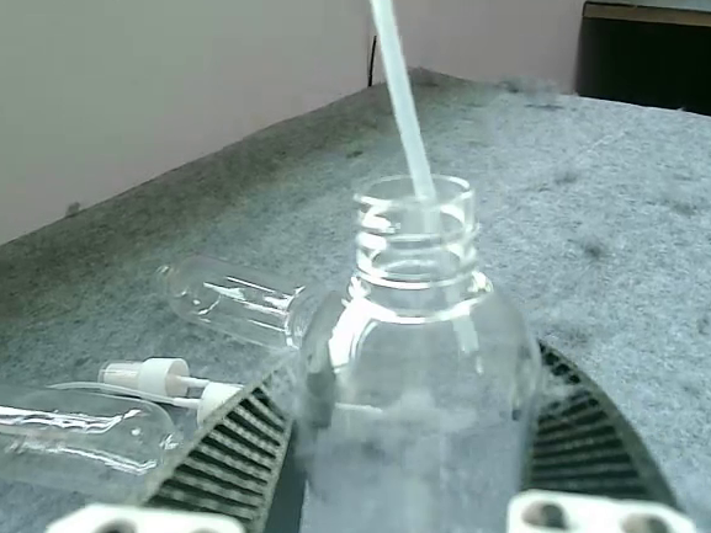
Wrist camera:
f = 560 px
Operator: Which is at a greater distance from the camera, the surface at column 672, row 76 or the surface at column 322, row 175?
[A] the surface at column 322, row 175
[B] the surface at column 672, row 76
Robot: [B] the surface at column 672, row 76
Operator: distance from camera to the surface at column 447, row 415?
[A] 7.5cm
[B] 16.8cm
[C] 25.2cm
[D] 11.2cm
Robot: [D] 11.2cm
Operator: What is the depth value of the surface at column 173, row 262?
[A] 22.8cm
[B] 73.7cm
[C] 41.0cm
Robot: [C] 41.0cm
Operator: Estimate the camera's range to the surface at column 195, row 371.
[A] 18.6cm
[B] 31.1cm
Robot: [B] 31.1cm
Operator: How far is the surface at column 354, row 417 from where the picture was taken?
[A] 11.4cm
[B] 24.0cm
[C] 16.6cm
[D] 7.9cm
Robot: [A] 11.4cm
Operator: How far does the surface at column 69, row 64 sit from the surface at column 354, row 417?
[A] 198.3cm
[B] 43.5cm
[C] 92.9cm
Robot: [B] 43.5cm
